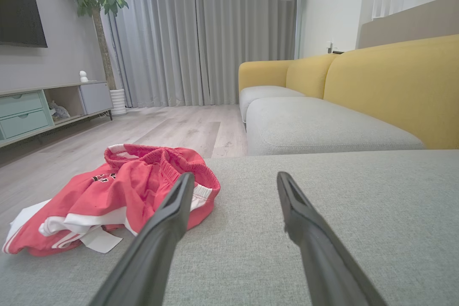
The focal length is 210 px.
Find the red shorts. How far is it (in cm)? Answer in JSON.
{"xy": [132, 191], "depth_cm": 22.9}
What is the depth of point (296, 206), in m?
0.080
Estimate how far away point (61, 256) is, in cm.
23.0
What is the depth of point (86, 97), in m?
2.290
